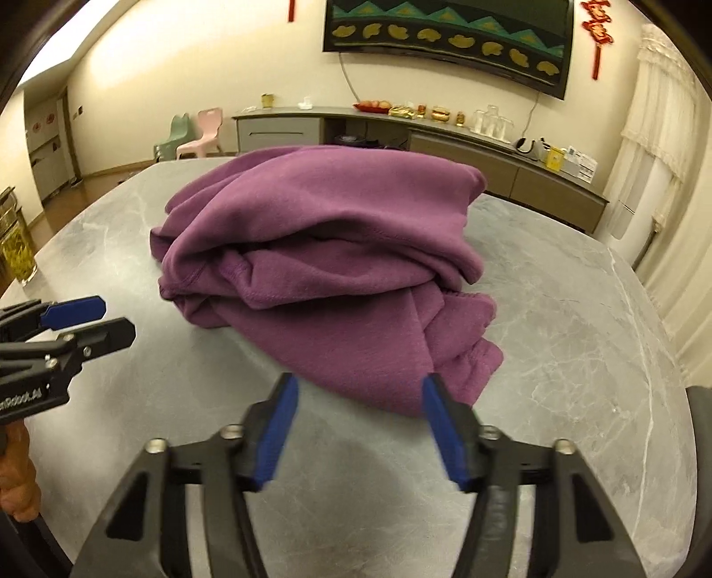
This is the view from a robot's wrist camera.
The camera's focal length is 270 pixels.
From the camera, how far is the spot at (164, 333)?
0.169m.
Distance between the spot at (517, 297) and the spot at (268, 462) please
0.234m.
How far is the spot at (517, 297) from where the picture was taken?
0.218m.
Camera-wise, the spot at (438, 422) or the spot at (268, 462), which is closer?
The spot at (268, 462).
